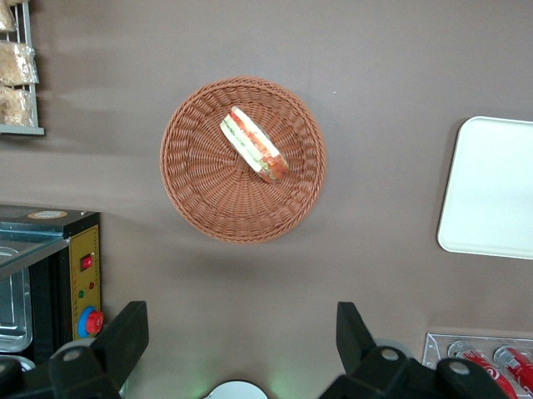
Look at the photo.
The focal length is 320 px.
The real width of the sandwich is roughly 5.2 centimetres.
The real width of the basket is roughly 29.6 centimetres.
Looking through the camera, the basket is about 62.2 centimetres away.
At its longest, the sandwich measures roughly 14.8 centimetres.
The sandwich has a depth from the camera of 51.4 centimetres.
